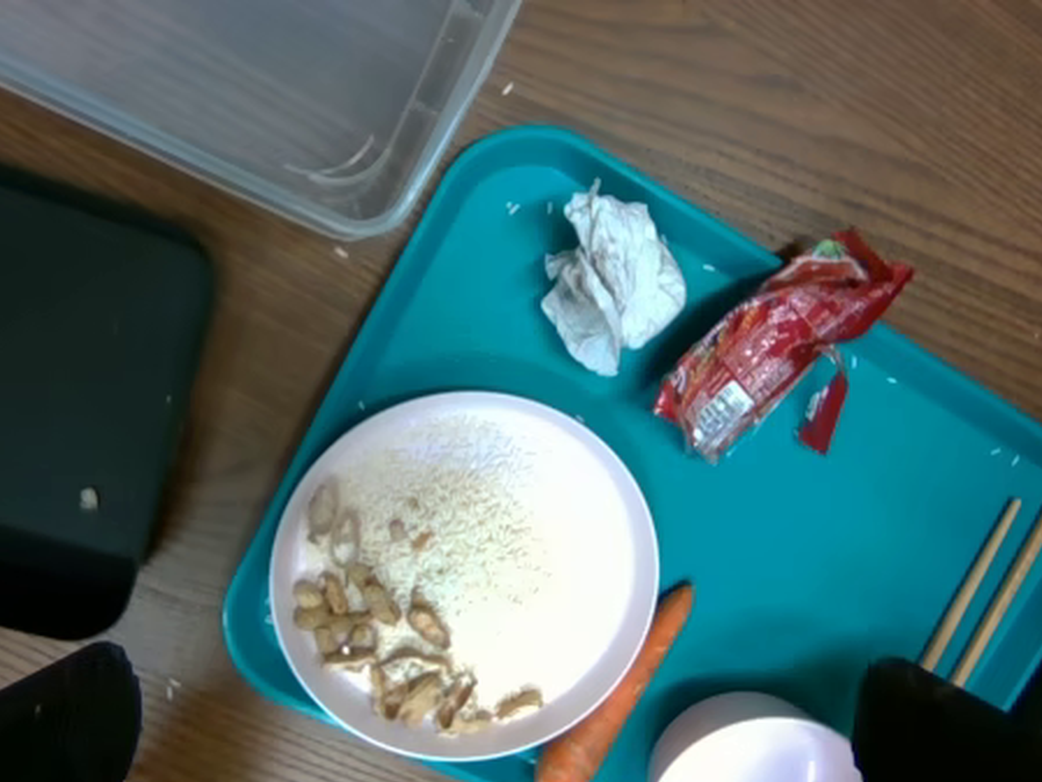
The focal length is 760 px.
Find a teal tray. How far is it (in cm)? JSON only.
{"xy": [818, 544], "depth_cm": 40.1}
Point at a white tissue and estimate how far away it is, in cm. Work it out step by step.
Location: (613, 302)
Opposite edges: (553, 323), (654, 228)
Apparent size = √((654 − 553)² + (323 − 228)²) = 139 px
True size ≈ 6.1 cm
Distance = focal length × true size ÷ apparent size = 760 × 6.1 ÷ 139 = 33.4 cm
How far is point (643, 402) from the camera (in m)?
0.375
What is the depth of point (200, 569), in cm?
36.3
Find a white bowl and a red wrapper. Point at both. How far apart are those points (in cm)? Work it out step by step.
White bowl: at (585, 476), depth ≈ 36.7 cm
Red wrapper: at (818, 302), depth ≈ 35.3 cm
Gap across the image ≈ 13.6 cm
Depth gap = 36.7 − 35.3 = 1.4 cm
Straight-line distance = √(gap across the image² + depth gap²) = √(13.6² + 1.4²) = 13.7 cm
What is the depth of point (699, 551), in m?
0.393
